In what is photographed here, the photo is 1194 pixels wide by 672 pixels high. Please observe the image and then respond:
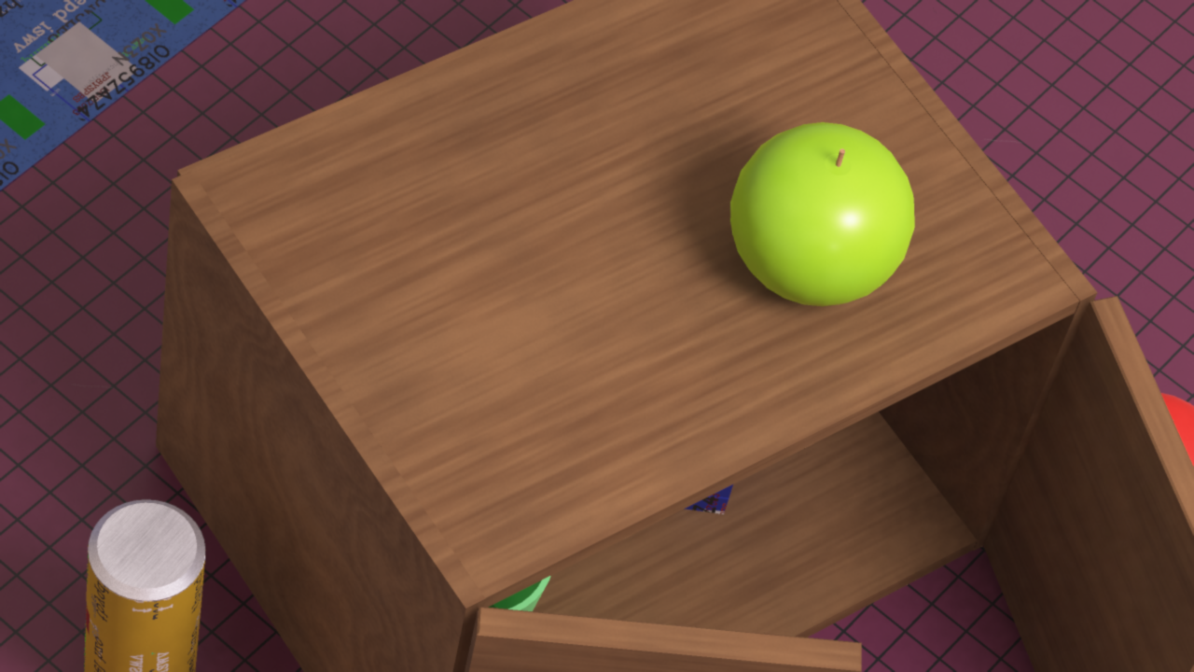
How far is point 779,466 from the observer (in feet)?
6.200

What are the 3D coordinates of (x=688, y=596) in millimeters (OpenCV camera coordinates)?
(46, 130, 1840)

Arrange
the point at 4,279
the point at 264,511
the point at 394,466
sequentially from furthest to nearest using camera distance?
the point at 4,279
the point at 264,511
the point at 394,466

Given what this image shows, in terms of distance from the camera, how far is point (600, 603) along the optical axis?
183.1 centimetres

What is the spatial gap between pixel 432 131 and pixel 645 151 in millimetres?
100

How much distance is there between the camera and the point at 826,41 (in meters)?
1.765

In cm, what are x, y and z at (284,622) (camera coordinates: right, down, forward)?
(-15.2, 13.9, 179.4)

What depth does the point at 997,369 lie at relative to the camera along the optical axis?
5.876 ft

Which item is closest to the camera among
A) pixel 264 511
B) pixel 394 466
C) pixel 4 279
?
pixel 394 466

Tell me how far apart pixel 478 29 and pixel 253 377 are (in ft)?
1.335

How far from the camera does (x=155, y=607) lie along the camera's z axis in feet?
5.474

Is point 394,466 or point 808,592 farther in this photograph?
point 808,592

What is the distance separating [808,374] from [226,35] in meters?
0.494

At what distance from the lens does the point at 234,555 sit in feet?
5.972

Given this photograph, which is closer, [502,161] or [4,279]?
[502,161]

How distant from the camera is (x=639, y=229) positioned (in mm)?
1689

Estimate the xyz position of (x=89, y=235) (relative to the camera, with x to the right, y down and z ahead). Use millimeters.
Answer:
(-265, -52, 1924)

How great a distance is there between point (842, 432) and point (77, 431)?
39.2 cm

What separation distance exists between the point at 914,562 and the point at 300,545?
333 mm

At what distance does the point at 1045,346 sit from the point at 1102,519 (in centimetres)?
8.6

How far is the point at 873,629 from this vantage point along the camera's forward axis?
73.04 inches

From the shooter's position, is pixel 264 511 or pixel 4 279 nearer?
pixel 264 511

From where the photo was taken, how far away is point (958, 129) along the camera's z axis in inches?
68.71
